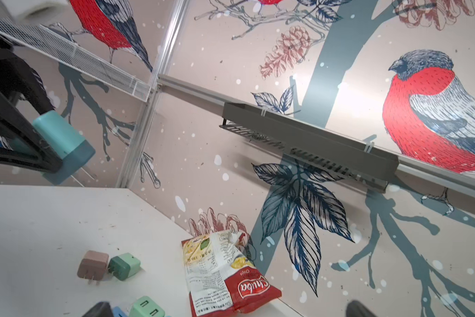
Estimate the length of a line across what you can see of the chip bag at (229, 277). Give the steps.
Actual size ≈ 19.6 cm
Edge pixels: (217, 232), (238, 312)
Size in pixels = √((238 − 217)² + (312 − 232)²) = 83 px
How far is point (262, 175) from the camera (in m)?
0.713
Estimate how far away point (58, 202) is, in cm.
60.5
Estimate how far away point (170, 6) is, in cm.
84.9
